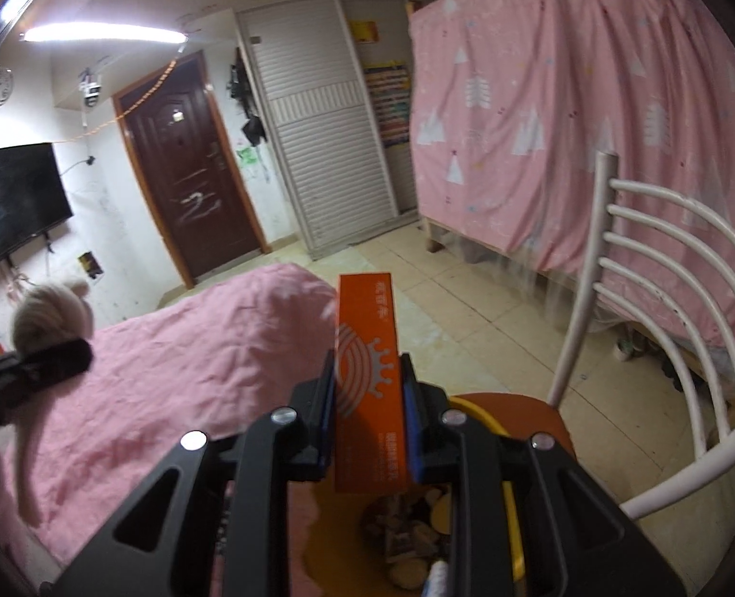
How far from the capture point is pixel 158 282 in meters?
2.31

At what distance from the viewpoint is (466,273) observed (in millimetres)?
1588

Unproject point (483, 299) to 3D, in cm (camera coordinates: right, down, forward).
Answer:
(57.3, 0.5, 137.9)

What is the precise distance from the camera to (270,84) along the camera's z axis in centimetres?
148.7

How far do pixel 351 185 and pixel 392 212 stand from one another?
41.7 cm

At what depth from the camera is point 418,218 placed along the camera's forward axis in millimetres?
2366

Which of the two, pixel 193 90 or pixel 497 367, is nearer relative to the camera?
pixel 497 367

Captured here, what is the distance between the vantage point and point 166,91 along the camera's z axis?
1.61 meters

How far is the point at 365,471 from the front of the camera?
0.08 m

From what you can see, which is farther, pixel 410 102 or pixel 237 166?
pixel 237 166

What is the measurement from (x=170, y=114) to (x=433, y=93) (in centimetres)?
216.0

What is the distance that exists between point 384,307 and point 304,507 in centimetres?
17.9

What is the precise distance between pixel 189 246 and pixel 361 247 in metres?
1.61

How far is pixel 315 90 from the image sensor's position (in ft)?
5.32

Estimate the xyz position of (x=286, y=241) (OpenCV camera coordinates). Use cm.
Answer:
(-76.0, -53.4, 265.9)

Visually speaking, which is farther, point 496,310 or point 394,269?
point 394,269

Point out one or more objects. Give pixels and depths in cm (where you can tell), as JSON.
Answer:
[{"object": "yellow bin", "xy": [512, 513]}, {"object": "white slatted chair", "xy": [650, 288]}, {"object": "tall orange carton", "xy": [370, 345], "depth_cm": 10.6}]

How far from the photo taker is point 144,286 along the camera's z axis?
206.3cm
